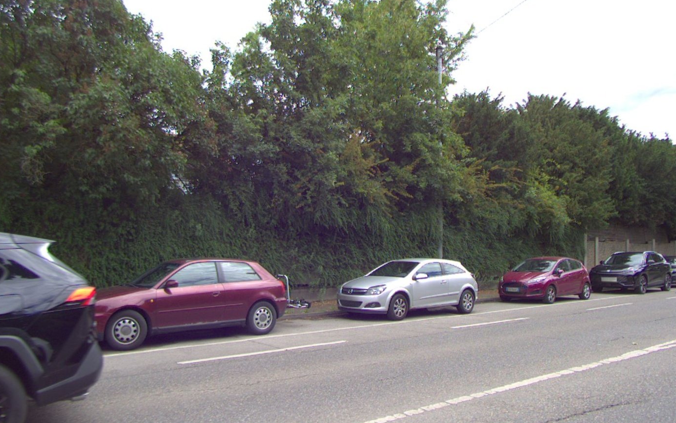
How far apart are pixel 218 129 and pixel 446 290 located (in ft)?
23.3

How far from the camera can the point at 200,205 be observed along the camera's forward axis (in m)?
11.9

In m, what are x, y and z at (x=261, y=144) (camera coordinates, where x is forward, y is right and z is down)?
(12.05, -1.91, -1.60)

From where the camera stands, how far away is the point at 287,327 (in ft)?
30.6

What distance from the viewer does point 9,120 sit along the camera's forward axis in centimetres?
937

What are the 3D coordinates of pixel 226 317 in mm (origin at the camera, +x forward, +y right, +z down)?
(8421, -1996, 1823)

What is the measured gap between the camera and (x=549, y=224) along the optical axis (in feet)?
69.2

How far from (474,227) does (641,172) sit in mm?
17295

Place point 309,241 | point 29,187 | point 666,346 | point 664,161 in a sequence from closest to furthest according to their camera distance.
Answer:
point 666,346 → point 29,187 → point 309,241 → point 664,161

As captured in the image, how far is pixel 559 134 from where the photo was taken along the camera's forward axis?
79.4 ft

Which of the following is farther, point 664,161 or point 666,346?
point 664,161

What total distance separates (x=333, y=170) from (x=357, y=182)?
2.54 ft

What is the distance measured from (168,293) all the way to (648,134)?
38.9 m

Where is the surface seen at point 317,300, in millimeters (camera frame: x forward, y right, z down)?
(13360, -591, 2390)

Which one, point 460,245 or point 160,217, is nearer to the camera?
point 160,217

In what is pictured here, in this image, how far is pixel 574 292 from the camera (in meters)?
18.1

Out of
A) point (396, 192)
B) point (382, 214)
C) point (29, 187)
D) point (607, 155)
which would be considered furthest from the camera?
point (607, 155)

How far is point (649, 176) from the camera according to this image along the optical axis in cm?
2976

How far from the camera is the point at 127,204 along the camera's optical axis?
11000mm

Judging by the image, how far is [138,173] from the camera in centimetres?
957

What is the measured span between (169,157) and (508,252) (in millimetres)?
15386

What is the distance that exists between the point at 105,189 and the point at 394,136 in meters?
9.40

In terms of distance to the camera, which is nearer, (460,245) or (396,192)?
(396,192)
